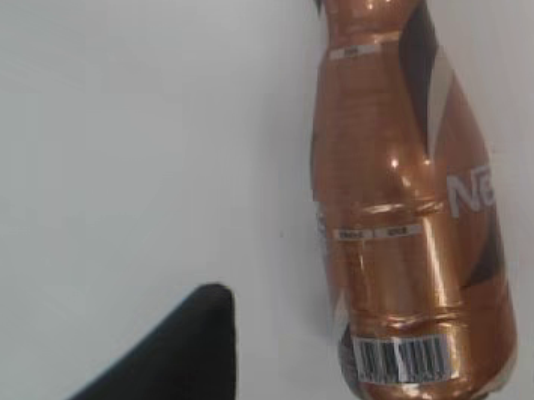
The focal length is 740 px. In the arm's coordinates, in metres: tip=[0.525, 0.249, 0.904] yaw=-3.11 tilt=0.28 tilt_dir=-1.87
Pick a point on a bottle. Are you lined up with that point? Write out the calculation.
Bottle: at (399, 157)
Spot straight below the gripper: (354, 217)
Error right in the picture ≈ 0.013 m
Error up in the picture ≈ 0.018 m
Picture right, in the arm's axes = (cos(yaw), sin(yaw)) = (cos(-3.11), sin(-3.11)) = (-1.000, -0.032)
Picture up, in the arm's axes = (-sin(yaw), cos(yaw)) = (0.032, -1.000)
Move = error right * picture right + error up * picture up = 0.013 * (-1.000, -0.032) + 0.018 * (0.032, -1.000) = (-0.012, -0.018) m
Goal = tip + move = (0.525, 0.249) + (-0.012, -0.018) = (0.513, 0.231) m
Length of the move = sqrt((-0.012)^2 + (-0.018)^2) = 0.022 m
Lined up (within 0.02 m)? 0.022 >= 0.02, so no
